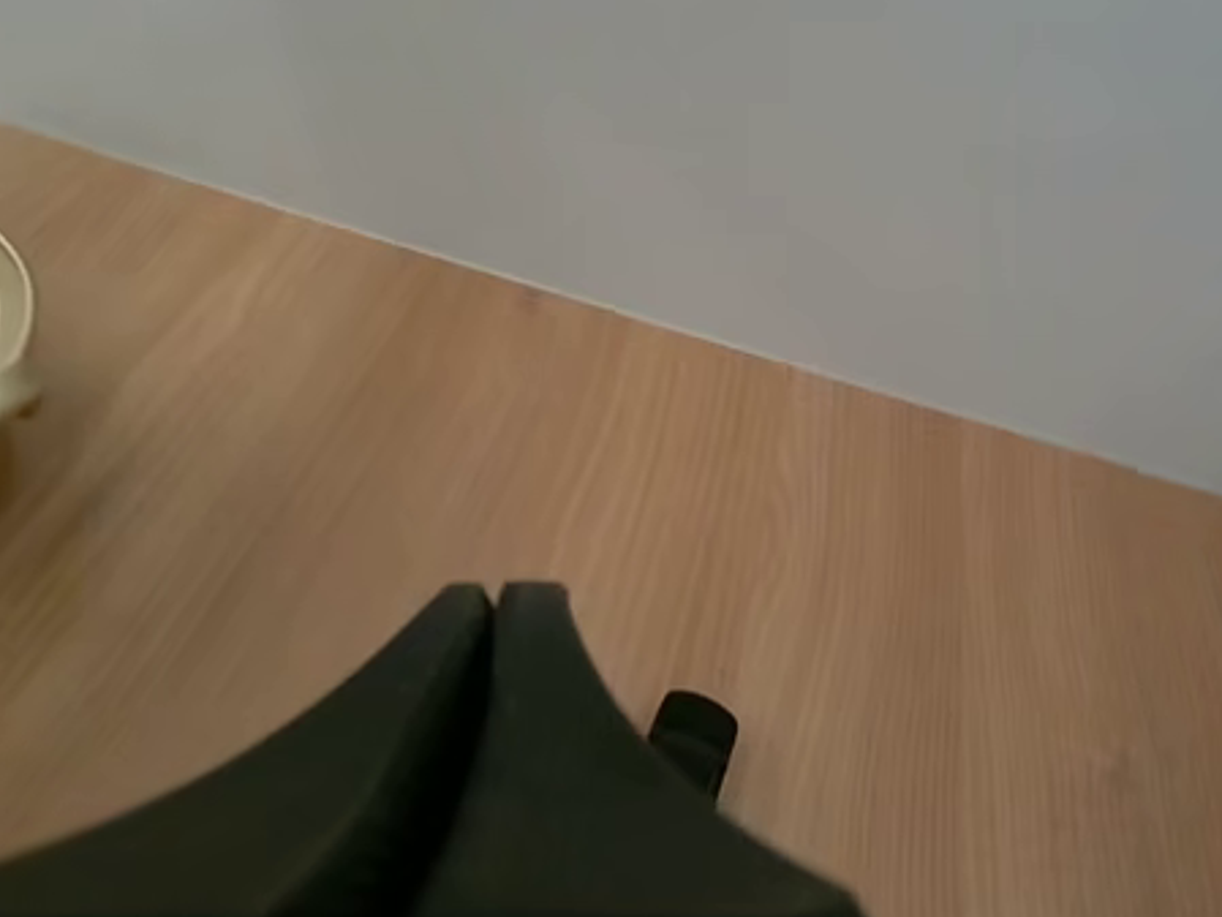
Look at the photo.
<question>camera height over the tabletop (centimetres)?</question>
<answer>33.0</answer>
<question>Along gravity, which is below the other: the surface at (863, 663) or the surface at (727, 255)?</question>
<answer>surface at (863, 663)</answer>
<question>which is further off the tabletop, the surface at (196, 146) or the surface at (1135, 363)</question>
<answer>surface at (1135, 363)</answer>
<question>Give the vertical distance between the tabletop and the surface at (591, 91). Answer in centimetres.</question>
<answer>11.2</answer>
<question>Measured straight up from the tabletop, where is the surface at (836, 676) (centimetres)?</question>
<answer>0.0</answer>
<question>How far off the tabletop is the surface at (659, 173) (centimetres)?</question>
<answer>8.2</answer>
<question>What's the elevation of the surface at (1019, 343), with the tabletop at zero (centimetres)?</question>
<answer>5.2</answer>
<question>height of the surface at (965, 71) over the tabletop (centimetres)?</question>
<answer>16.6</answer>
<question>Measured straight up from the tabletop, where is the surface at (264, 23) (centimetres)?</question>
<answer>9.9</answer>
